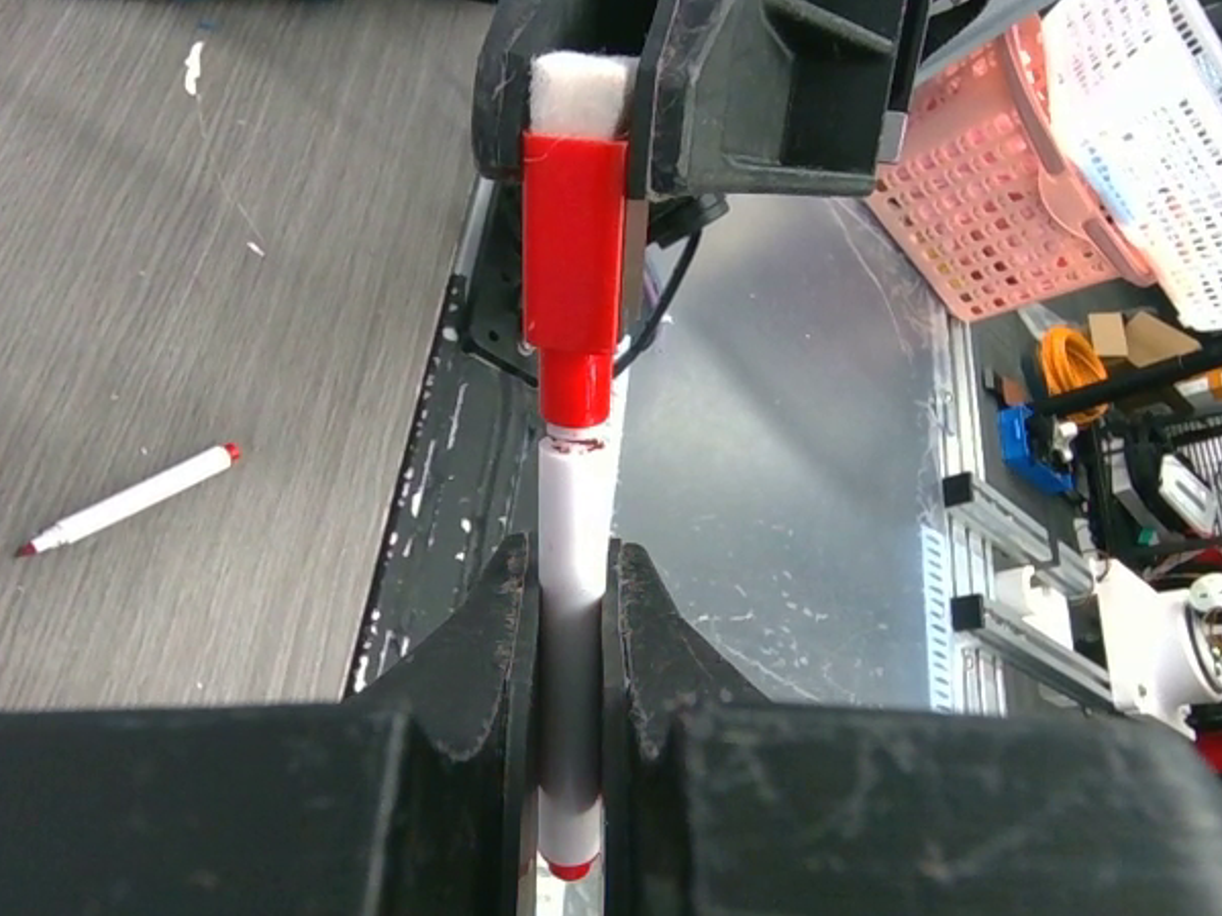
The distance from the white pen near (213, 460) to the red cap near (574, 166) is 30.0 cm.
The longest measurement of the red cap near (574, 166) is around 3.1 cm.
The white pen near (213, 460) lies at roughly 35.0 cm from the camera.
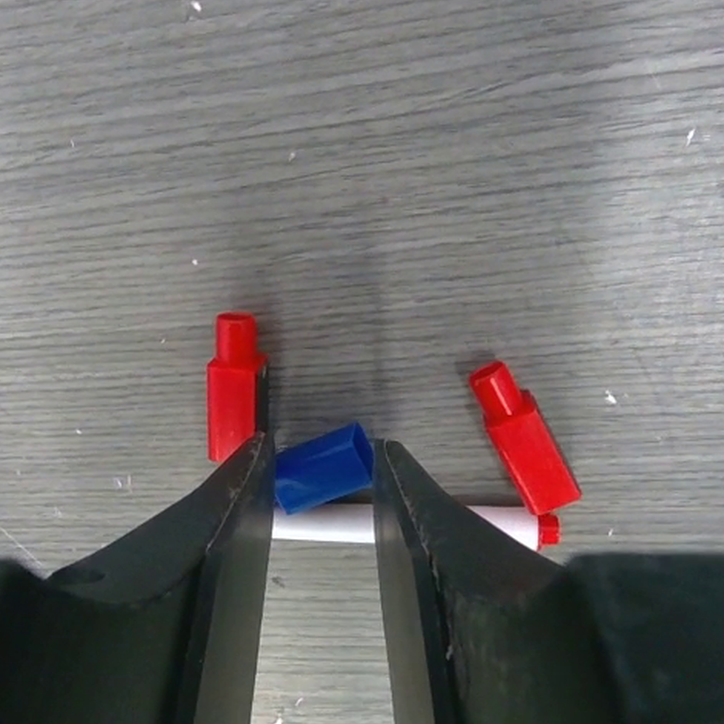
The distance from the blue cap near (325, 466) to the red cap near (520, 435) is 4.3 cm.
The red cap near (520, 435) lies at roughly 14.1 cm from the camera.
